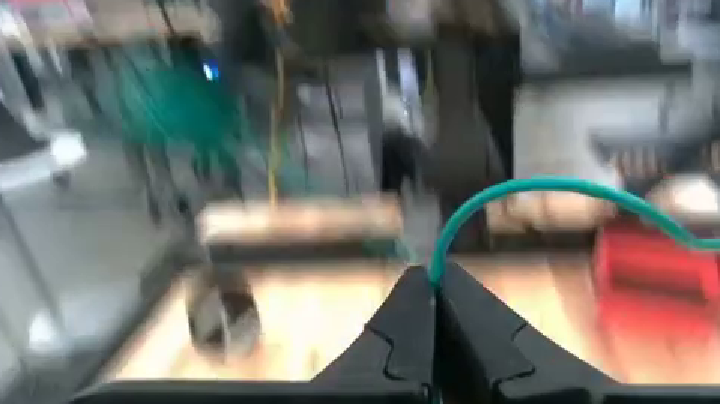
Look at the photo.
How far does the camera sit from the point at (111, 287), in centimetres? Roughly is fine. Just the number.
203
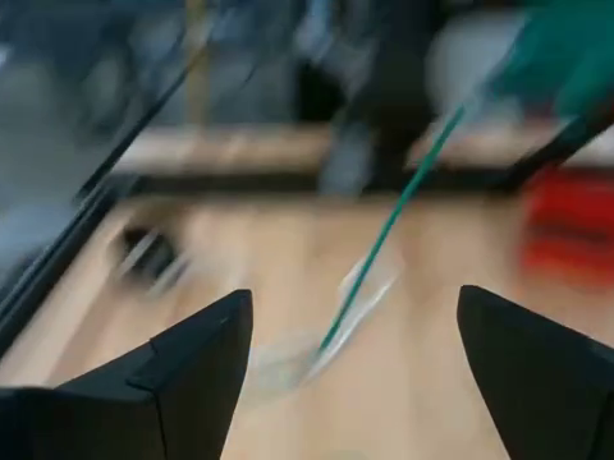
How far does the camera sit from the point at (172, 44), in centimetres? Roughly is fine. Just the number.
230
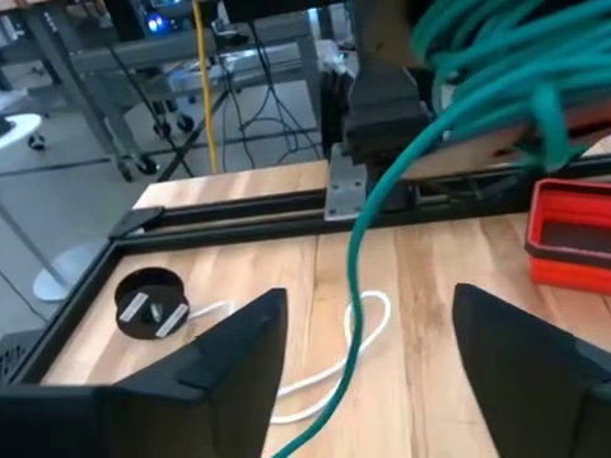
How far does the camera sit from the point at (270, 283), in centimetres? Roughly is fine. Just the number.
46
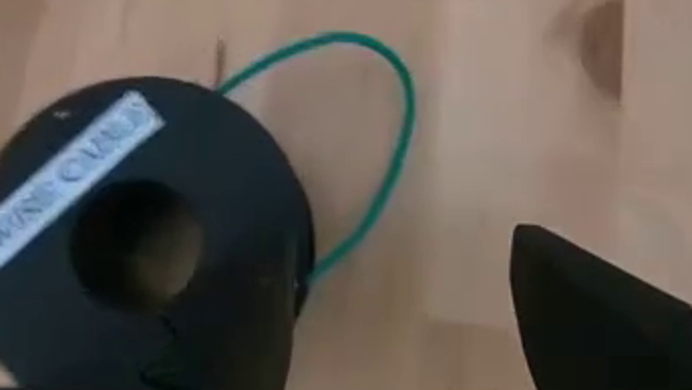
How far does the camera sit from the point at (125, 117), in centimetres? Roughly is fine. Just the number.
13
